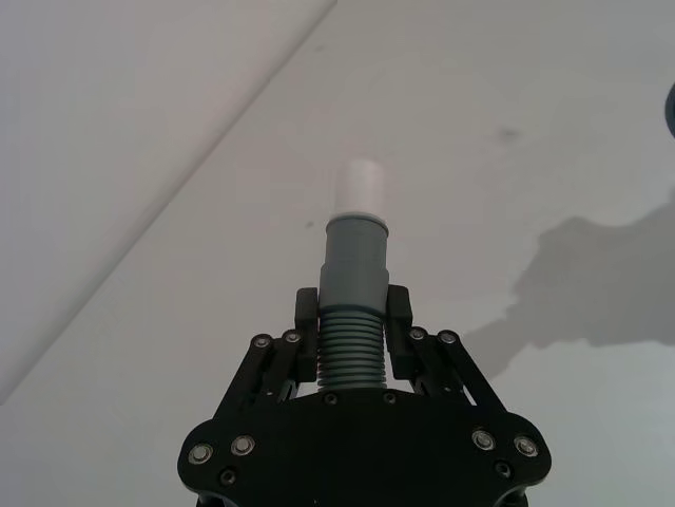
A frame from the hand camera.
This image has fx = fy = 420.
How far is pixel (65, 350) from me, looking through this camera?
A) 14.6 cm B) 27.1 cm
B
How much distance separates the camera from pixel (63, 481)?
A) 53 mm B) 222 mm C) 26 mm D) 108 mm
B
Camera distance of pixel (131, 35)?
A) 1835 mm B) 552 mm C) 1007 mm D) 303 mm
D
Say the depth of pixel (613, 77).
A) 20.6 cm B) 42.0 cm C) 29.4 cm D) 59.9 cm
C
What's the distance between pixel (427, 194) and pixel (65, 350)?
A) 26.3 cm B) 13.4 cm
A
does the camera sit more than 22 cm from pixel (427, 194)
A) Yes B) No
A
